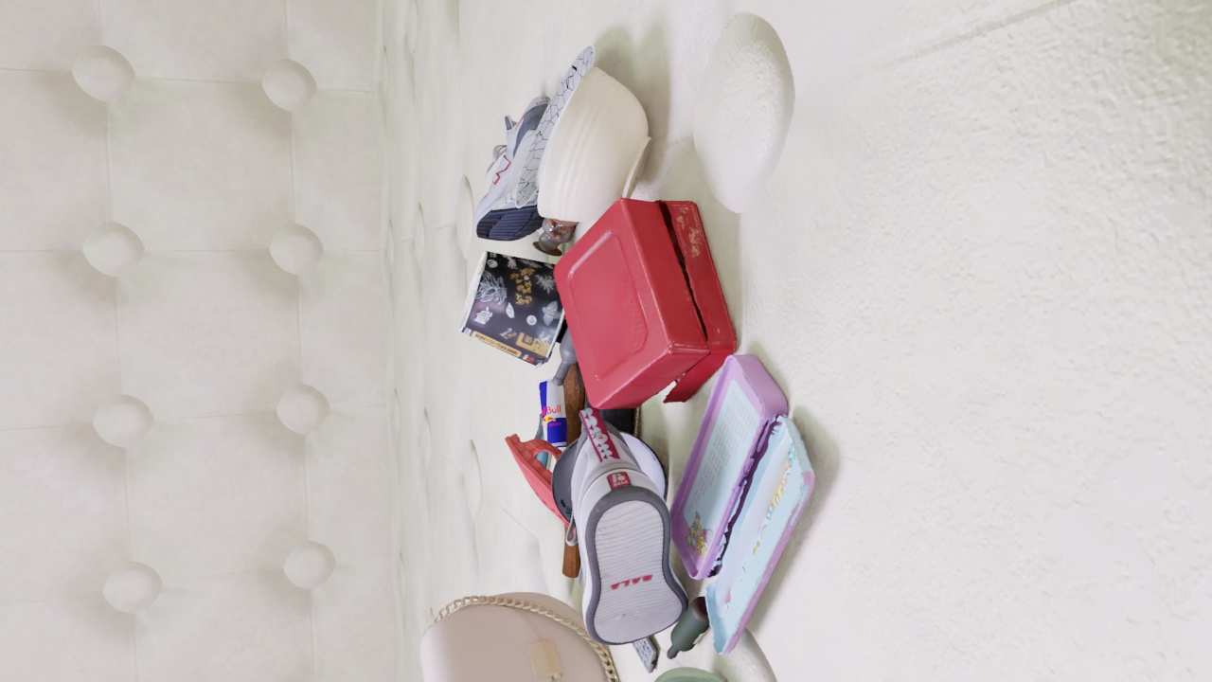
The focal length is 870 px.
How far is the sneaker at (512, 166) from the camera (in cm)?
113.5
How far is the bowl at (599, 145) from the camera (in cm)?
84.0
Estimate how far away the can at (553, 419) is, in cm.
112.1
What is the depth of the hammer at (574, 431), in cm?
106.1
